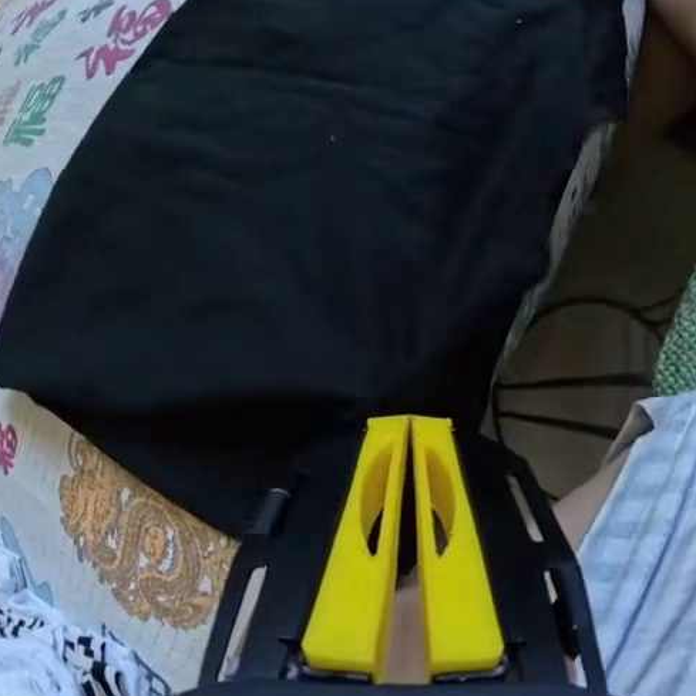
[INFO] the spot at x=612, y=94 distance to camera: 246 millimeters
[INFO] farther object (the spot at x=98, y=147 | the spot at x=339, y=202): the spot at x=98, y=147
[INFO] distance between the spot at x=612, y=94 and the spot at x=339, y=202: 245 millimeters
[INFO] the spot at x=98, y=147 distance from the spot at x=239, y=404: 268 millimeters
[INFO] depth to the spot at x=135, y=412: 234 millimeters
